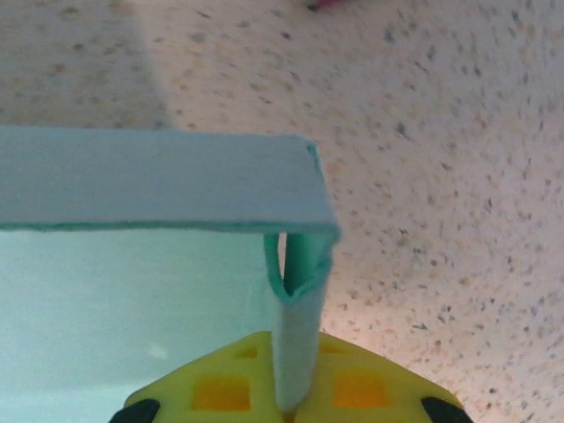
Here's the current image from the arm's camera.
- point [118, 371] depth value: 0.126m
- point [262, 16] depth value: 0.128m
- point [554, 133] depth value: 0.146m
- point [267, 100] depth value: 0.130m
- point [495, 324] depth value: 0.147m
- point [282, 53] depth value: 0.130m
